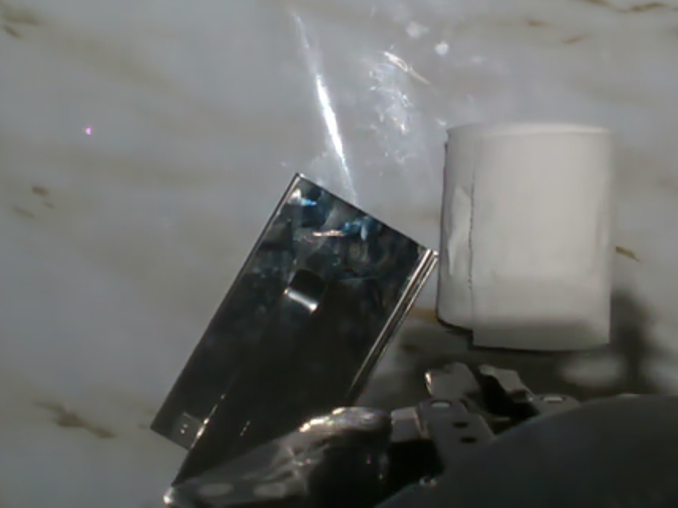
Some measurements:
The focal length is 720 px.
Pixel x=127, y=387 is 0 cm above the table.
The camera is 44 cm above the table.
